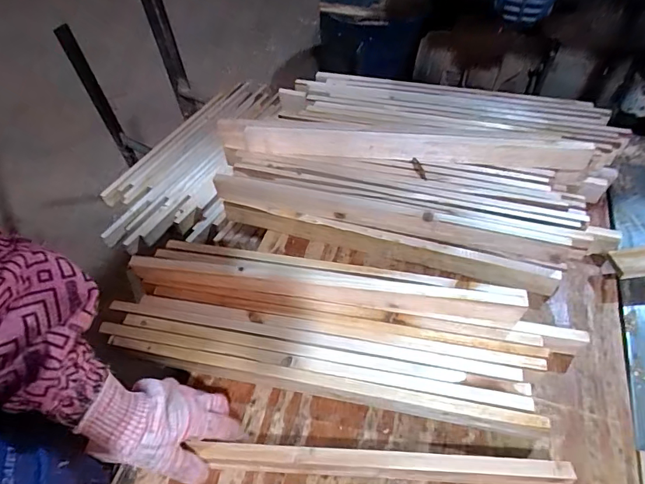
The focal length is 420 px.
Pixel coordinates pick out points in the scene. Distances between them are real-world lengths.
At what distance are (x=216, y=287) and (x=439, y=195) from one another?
33.3 cm

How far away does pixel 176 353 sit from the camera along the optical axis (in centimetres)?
50.0

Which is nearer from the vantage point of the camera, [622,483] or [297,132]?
[622,483]

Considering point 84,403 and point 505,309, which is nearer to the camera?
point 84,403

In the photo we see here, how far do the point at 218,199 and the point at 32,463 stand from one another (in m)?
0.613

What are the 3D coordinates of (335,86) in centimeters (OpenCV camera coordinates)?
(2.3, -28.5, 76.9)

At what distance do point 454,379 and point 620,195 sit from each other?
1.557 feet

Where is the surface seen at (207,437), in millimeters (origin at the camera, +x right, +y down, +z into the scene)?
(-116, 198, 427)

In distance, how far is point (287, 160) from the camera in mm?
649

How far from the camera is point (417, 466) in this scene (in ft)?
1.370

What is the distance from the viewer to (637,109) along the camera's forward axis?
80.5cm

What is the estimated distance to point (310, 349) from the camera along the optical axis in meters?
0.498

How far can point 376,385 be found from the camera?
47.1 cm

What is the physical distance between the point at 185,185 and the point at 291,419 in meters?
0.703

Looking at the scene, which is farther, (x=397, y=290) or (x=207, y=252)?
(x=207, y=252)

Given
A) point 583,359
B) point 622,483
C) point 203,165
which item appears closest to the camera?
point 622,483

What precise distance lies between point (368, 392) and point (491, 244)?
26.3 cm

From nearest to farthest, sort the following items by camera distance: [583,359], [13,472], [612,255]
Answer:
[13,472]
[583,359]
[612,255]

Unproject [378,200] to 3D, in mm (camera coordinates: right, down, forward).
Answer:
(80, -58, 599)

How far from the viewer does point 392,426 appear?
47.9cm

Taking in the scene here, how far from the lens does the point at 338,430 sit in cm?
48.1

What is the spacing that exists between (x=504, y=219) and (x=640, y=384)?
9.94 inches

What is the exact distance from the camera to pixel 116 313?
1.782ft
